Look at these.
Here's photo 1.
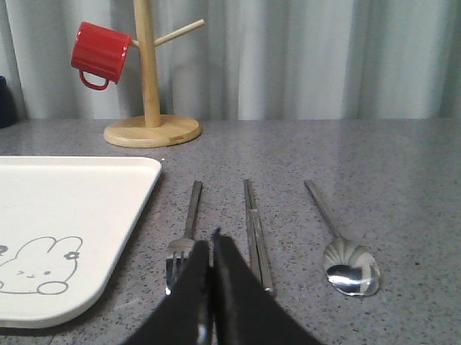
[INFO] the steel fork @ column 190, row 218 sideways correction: Left by 0.019 meters
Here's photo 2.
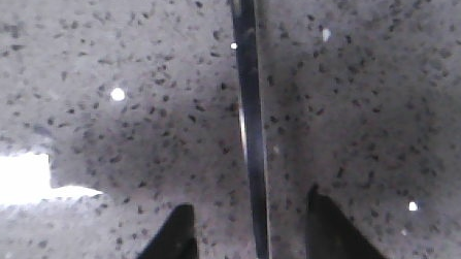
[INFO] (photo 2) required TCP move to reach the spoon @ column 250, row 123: Left by 0.002 meters; up by 0.011 meters; forward by 0.041 meters
